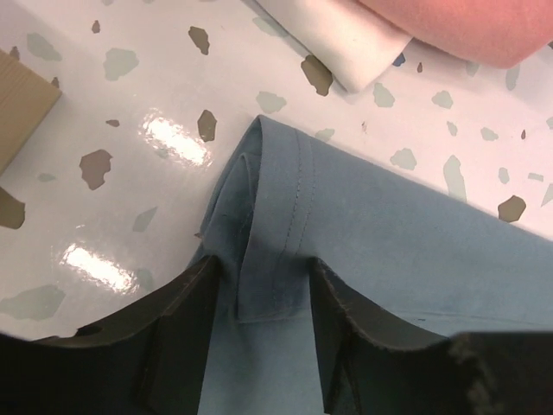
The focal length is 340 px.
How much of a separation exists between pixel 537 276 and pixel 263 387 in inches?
6.16

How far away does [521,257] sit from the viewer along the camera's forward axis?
17.6 centimetres

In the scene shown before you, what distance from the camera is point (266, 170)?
130 millimetres

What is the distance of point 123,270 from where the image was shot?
0.145 meters

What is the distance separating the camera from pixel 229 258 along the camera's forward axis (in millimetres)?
144

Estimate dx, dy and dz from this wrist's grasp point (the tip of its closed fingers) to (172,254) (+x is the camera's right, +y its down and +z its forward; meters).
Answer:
(-0.040, -0.005, 0.001)

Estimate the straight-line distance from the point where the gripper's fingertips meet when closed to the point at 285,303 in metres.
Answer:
0.020

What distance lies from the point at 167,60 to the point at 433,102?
131 mm

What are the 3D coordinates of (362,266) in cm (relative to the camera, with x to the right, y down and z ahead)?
(3.7, 2.6, 15.7)

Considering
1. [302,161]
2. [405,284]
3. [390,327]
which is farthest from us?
[405,284]

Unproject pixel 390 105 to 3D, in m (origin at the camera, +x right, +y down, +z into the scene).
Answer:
(0.054, -0.052, 0.167)

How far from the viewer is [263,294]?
0.476 ft

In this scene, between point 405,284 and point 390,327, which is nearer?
point 390,327

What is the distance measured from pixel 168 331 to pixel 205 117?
0.323 ft

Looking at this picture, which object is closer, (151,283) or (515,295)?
(151,283)

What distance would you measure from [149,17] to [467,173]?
0.562 feet

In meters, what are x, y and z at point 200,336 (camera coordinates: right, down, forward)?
(-0.028, 0.043, 0.114)

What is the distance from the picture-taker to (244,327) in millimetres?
151

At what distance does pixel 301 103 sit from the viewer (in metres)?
0.158

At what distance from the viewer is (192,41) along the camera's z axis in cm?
14.7

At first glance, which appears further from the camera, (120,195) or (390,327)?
(120,195)

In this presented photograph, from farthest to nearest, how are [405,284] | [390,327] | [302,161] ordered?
1. [405,284]
2. [302,161]
3. [390,327]

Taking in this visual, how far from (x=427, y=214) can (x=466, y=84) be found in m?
0.076

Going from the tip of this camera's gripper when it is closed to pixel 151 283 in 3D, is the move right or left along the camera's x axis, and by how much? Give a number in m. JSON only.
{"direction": "left", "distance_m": 0.049}

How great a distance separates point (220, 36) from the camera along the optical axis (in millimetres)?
149

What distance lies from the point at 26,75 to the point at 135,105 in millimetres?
39

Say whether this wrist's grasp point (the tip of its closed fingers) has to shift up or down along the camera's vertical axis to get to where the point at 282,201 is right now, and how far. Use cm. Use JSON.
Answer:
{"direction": "up", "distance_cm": 2.8}
